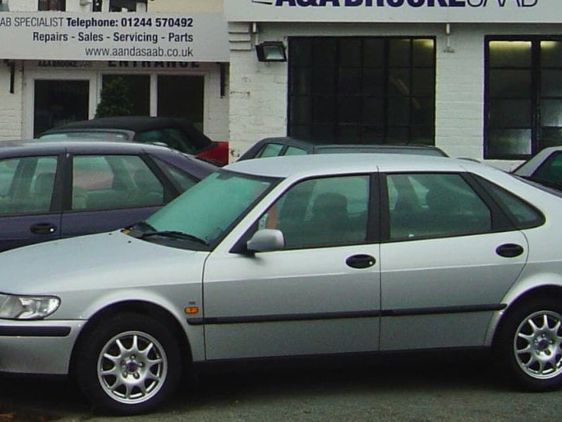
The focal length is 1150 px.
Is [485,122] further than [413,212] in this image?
Yes

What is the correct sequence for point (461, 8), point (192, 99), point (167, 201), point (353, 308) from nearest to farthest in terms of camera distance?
point (353, 308) < point (167, 201) < point (461, 8) < point (192, 99)

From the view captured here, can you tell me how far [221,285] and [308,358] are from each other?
73 centimetres

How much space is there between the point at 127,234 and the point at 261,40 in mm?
8358

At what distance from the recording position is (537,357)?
24.5ft

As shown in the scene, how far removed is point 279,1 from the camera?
15465 millimetres

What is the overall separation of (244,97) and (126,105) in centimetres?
451

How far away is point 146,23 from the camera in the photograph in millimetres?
18970

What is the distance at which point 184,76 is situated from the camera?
20267mm

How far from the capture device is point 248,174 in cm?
770

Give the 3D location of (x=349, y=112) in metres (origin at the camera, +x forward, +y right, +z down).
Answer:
(15.84, 0.94, -1.36)

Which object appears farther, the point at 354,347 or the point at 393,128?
the point at 393,128

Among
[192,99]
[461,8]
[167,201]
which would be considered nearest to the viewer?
[167,201]

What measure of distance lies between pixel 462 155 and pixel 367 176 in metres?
8.30

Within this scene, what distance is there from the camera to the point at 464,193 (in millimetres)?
7554

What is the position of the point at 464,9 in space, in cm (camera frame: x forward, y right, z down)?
(1523, 243, -266)

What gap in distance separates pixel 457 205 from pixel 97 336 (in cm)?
248

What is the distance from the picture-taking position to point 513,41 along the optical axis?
15.5m

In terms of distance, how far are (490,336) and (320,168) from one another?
1.53 m

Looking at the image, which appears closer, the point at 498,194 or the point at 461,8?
the point at 498,194

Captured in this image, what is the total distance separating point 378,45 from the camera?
1572cm

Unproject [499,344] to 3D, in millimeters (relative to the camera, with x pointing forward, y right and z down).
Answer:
(7356, 1393, 846)

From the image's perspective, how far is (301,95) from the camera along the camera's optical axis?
1587 cm
